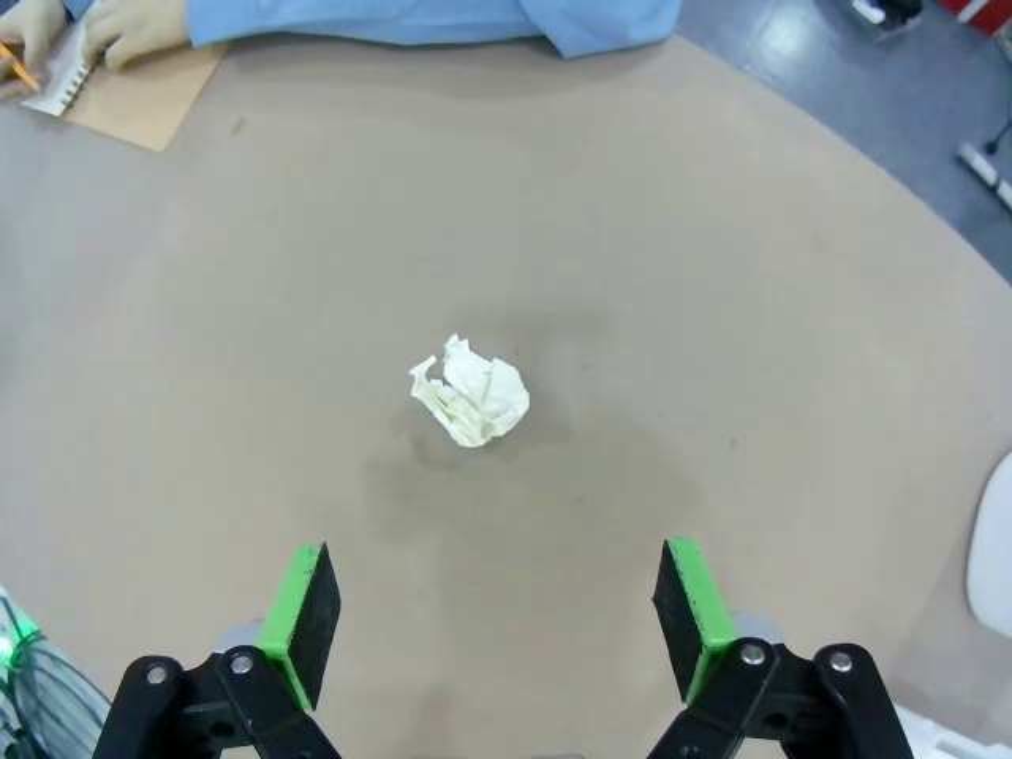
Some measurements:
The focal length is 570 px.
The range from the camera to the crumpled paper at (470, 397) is 282mm.
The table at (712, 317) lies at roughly 298mm from the camera.
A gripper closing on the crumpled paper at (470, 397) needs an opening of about 49mm.
